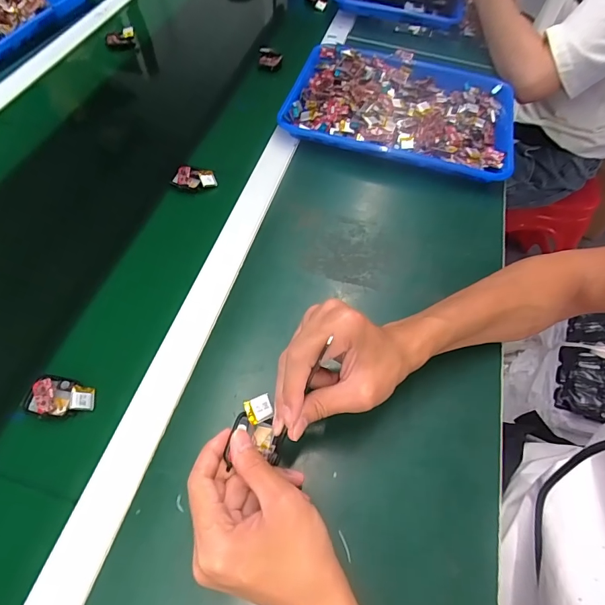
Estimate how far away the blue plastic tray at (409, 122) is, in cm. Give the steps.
Edge pixels: (288, 92), (513, 144)
Real size ≈ 35.8 cm
Size in pixels = √((513 - 288)² + (144 - 92)²) = 231 px
Focal length ≈ 390 px
Depth = focal length · real size / size in pixels = 390 · 35.8 / 231 = 60.4 cm
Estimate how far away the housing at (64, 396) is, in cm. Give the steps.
Edge pixels: (28, 394), (95, 401)
Real size ≈ 6.2 cm
Size in pixels = √((95 - 28)² + (401 - 394)²) = 67 px
Depth = focal length · real size / size in pixels = 390 · 6.2 / 67 = 36.1 cm
